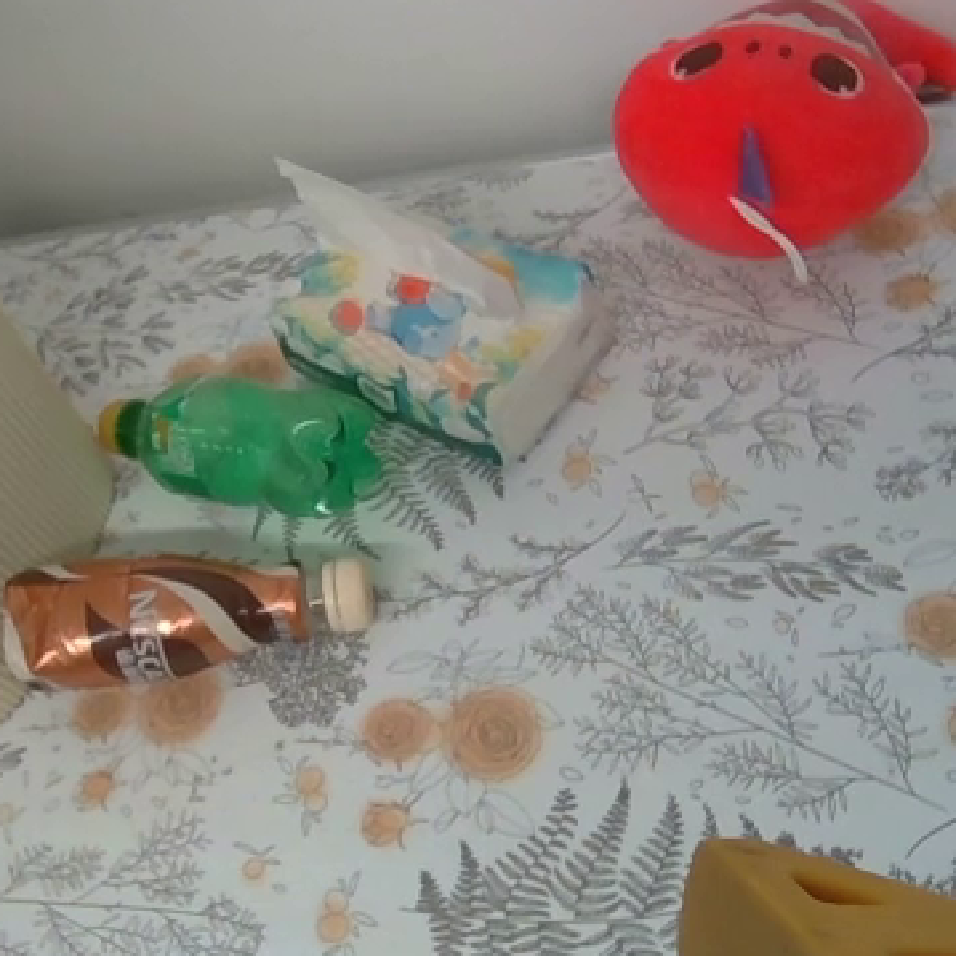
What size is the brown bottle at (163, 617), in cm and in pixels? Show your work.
True size ~ 16.5 cm
Endpoints: (2, 632), (374, 598)
Apparent size = sqrt((374 - 2)**2 + (632 - 598)**2) = 374 px
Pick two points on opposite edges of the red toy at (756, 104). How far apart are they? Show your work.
True size ~ 12.0 cm
Endpoints: (658, 51), (903, 185)
Apparent size = sqrt((903 - 658)**2 + (185 - 51)**2) = 279 px
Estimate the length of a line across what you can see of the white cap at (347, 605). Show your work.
True size ~ 3.1 cm
Endpoints: (347, 560), (347, 632)
Apparent size = 632 - 560 = 72 px
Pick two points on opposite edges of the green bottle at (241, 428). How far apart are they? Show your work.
True size ~ 5.8 cm
Endpoints: (231, 504), (248, 383)
Apparent size = sqrt((248 - 231)**2 + (504 - 383)**2) = 122 px
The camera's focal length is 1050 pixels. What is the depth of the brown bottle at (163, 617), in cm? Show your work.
Depth = focal length * true size / apparent size = 1050 * 16.5 / 374 = 46.3 cm
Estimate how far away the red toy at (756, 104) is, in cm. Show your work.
Depth = focal length * true size / apparent size = 1050 * 12.0 / 279 = 45.2 cm
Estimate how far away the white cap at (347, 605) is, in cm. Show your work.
Depth = focal length * true size / apparent size = 1050 * 3.1 / 72 = 45.2 cm
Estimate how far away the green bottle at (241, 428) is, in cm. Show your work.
Depth = focal length * true size / apparent size = 1050 * 5.8 / 122 = 49.9 cm
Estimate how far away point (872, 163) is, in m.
0.43
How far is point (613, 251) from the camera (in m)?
0.54
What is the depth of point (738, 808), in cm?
38.2
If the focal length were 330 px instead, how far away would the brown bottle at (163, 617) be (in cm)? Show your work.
Depth = focal length * true size / apparent size = 330 * 16.5 / 374 = 14.6 cm
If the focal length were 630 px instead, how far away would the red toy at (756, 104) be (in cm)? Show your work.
Depth = focal length * true size / apparent size = 630 * 12.0 / 279 = 27.1 cm
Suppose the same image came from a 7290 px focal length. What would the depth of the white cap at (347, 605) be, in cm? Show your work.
Depth = focal length * true size / apparent size = 7290 * 3.1 / 72 = 313.9 cm
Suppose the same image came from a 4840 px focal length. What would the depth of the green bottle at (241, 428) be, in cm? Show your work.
Depth = focal length * true size / apparent size = 4840 * 5.8 / 122 = 230.1 cm
